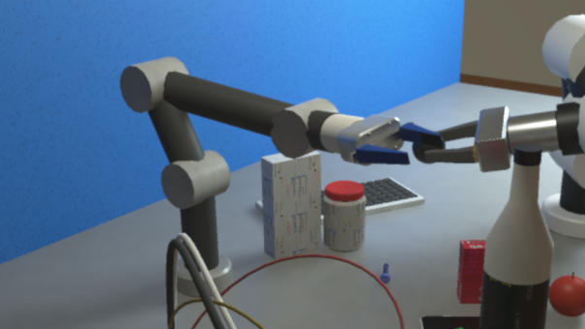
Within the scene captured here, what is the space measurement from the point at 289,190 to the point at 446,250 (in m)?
0.288

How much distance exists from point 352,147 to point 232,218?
55.7cm

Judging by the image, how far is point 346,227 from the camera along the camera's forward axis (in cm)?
127.3

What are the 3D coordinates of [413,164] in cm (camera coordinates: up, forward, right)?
(0.1, 171.1, 26.9)

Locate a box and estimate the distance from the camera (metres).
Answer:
(291, 204), 1.255 metres

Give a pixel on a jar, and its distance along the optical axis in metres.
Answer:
(344, 216), 1.266 metres

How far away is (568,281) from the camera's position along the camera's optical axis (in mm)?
1070

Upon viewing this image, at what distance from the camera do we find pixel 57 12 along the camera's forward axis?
1272 mm

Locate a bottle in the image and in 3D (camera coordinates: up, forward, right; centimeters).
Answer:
[518, 277], at (-12.7, 86.3, 25.5)

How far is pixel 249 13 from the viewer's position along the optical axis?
5.348ft

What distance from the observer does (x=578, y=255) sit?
4.149 feet

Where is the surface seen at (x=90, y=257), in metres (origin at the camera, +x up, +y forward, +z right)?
(-0.157, 1.294, -0.341)

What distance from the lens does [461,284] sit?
3.650 feet

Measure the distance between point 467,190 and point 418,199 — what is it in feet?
0.449

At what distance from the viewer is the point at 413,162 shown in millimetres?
1723

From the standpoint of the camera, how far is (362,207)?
1276mm
